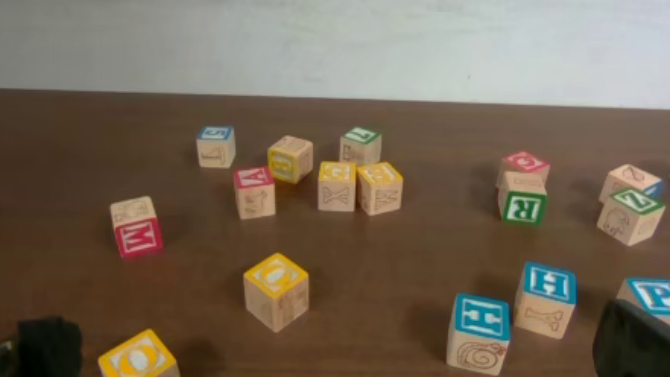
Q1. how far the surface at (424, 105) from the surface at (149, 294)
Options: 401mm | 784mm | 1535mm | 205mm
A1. 401mm

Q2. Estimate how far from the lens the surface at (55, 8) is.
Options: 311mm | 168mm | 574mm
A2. 574mm

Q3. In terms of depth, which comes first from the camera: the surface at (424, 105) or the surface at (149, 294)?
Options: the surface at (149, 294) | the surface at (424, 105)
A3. the surface at (149, 294)

